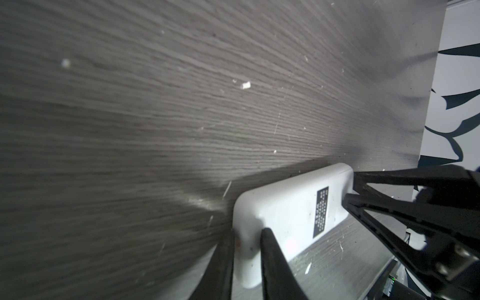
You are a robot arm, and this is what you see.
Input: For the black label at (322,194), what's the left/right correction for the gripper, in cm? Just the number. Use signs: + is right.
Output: 6
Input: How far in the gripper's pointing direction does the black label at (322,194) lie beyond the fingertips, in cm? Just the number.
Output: 4
